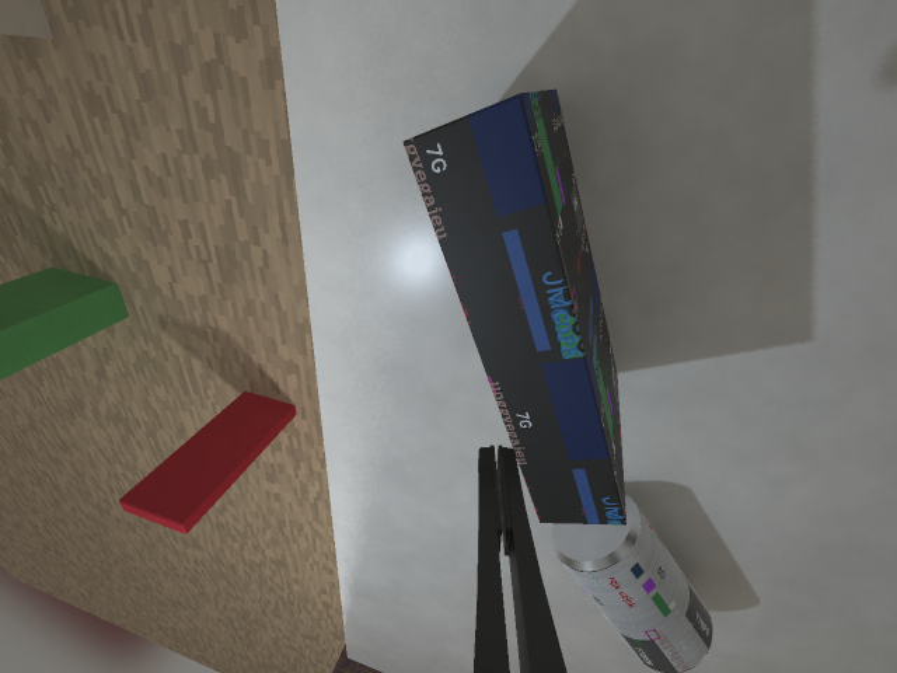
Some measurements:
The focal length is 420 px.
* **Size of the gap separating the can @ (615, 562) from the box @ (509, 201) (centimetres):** 9.1
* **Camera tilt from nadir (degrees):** 35
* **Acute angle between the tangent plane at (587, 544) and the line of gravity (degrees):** 0
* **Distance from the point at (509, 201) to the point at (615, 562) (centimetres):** 24.5
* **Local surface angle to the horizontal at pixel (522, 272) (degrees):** 0
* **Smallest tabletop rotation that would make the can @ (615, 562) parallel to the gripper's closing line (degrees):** 54
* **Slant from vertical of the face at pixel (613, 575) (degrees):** 74
